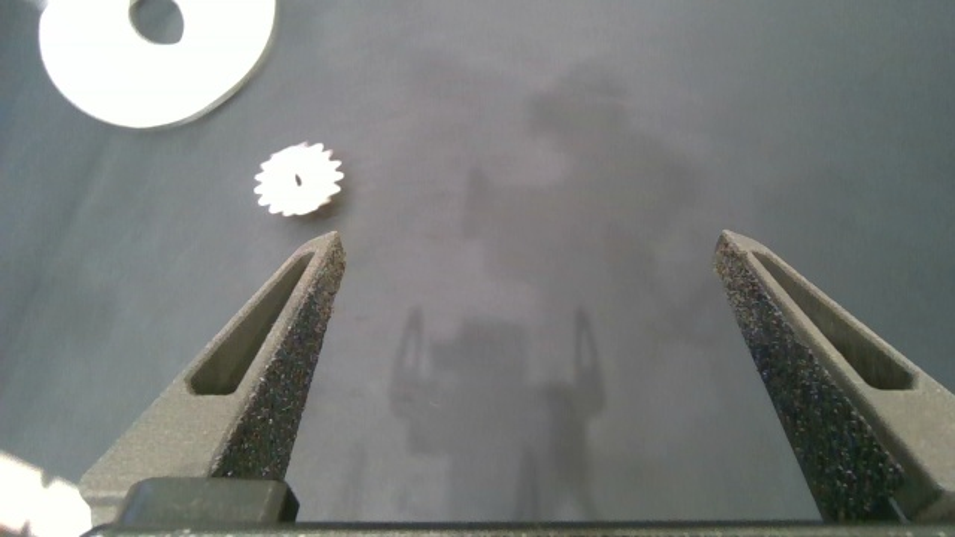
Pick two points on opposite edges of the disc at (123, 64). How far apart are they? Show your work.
True size ≈ 14.3 cm
Opposite edges: (42, 64), (260, 64)
Size in the image = 260 - 42 = 218 px
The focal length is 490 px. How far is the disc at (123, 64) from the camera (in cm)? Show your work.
Distance = focal length * true size / size in the image = 490 * 14.3 / 218 = 32.1 cm
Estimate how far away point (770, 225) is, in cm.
31.4
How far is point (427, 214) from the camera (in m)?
0.313
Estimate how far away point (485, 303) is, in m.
0.309
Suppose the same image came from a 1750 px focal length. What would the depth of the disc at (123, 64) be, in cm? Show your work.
Distance = focal length * true size / size in the image = 1750 * 14.3 / 218 = 114.8 cm
